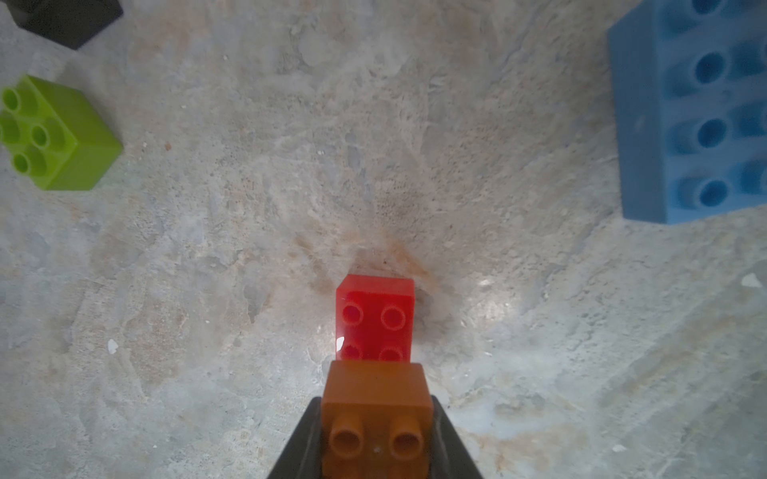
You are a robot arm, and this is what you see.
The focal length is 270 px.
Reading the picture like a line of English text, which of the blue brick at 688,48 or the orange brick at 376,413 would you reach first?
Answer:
the orange brick
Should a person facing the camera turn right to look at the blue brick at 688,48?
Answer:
no
